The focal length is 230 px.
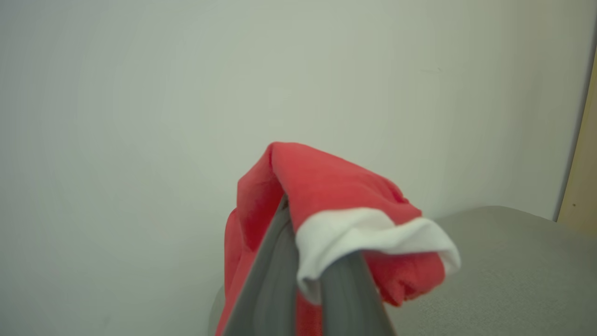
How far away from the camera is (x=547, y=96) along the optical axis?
0.748 metres

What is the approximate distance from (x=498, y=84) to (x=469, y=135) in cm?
17.3

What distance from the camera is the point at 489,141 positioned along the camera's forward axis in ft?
2.457

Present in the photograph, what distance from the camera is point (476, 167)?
2.514 ft

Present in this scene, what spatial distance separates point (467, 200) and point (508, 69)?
43.9 centimetres

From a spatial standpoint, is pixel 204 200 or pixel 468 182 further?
pixel 468 182

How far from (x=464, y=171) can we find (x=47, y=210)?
1085mm

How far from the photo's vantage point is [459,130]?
706mm

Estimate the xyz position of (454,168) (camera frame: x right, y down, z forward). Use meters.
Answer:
(0.511, 0.005, 0.745)

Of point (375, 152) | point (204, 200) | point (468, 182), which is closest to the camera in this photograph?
point (204, 200)

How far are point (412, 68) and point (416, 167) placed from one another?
294 mm

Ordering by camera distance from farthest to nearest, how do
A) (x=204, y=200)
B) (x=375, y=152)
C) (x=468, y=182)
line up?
(x=468, y=182), (x=375, y=152), (x=204, y=200)

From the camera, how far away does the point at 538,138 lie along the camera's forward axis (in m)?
0.801

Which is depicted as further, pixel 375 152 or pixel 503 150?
pixel 503 150

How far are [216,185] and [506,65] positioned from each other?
90.2cm

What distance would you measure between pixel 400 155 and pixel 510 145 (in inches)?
17.97

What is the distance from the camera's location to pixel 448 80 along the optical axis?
0.641 m

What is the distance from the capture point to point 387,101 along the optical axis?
1.997ft

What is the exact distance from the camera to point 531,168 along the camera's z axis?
2.747ft

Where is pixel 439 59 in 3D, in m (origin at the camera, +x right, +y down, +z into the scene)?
(0.379, -0.293, 0.607)

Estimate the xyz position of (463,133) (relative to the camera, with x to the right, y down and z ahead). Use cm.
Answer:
(51.9, -10.5, 71.3)

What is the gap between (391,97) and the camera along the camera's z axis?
2.001 ft

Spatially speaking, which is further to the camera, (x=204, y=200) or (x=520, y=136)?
(x=520, y=136)
